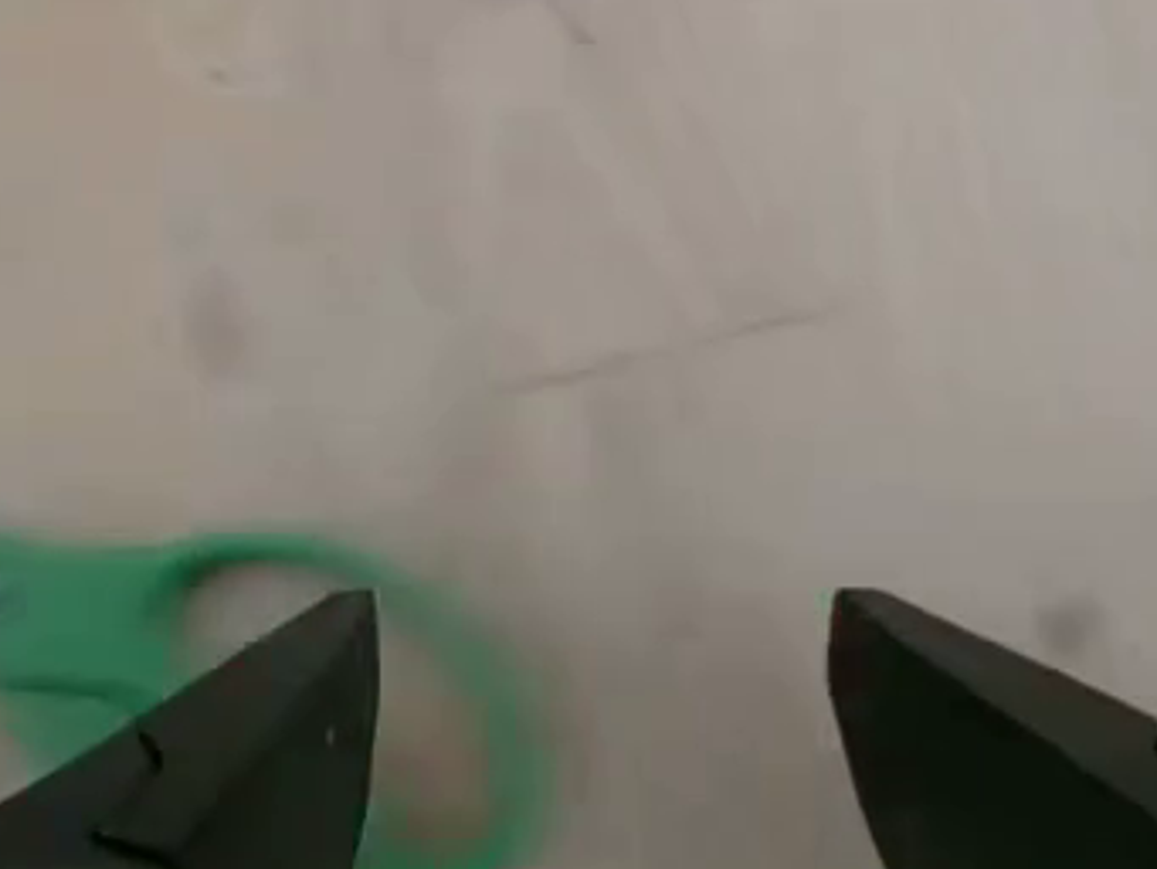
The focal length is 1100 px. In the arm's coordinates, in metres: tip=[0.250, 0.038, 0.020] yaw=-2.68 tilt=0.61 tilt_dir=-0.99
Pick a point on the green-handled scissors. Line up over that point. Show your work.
Green-handled scissors: pixel (55, 619)
Where the gripper would land: (597, 642)
Gap right in the image: about -0.066 m
Gap up in the image: about 0.003 m
Image right, in the arm's axes = (cos(yaw), sin(yaw)) = (cos(-2.68), sin(-2.68)) = (-0.895, -0.445)
Image up, in the arm's axes = (-sin(yaw), cos(yaw)) = (0.445, -0.895)
Move = gap right * image right + gap up * image up = -0.066 * (-0.895, -0.445) + 0.003 * (0.445, -0.895) = (0.060, 0.027) m
New position = tip + move = (0.250, 0.038) + (0.060, 0.027) = (0.310, 0.065) m
Length of the move = sqrt(0.060^2 + 0.027^2) = 0.066 m
Lined up already (within 0.02 m)? 0.066 >= 0.02, so no
